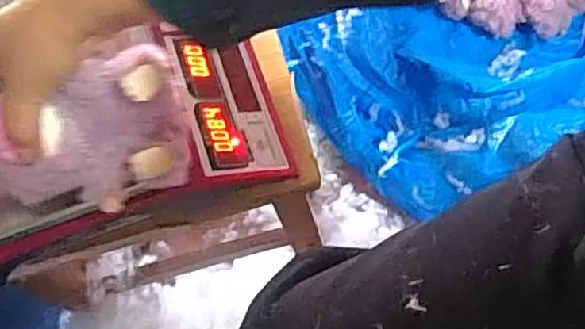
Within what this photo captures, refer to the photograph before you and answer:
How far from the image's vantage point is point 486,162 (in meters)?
1.019

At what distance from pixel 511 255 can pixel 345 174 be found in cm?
67.0

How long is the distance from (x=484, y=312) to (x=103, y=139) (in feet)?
0.959

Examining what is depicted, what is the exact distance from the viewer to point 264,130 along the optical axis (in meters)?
0.578

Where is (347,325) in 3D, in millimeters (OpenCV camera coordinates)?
(37, 108, 402)

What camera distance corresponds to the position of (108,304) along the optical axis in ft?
2.359

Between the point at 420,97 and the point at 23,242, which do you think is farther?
the point at 420,97

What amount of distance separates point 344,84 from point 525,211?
64.5 cm

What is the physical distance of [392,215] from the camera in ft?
3.275

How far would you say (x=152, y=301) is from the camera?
731 millimetres

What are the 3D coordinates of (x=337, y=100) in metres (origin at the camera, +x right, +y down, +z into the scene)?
(0.078, -0.107, 1.033)

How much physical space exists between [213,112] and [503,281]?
0.996 feet

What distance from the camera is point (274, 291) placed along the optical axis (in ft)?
1.496

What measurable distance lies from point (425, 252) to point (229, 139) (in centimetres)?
22.5

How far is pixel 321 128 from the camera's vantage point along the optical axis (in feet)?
3.543

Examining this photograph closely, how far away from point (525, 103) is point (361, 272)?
0.787 metres

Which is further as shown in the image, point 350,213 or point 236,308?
point 350,213

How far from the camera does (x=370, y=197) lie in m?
1.026

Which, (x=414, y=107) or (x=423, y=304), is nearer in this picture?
(x=423, y=304)

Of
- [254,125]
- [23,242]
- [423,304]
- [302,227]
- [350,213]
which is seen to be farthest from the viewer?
[350,213]

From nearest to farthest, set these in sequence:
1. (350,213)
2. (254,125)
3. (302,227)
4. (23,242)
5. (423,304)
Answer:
(423,304), (23,242), (254,125), (302,227), (350,213)

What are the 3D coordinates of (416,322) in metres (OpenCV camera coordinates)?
(0.082, 0.105, 0.394)

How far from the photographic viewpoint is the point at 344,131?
3.414 feet
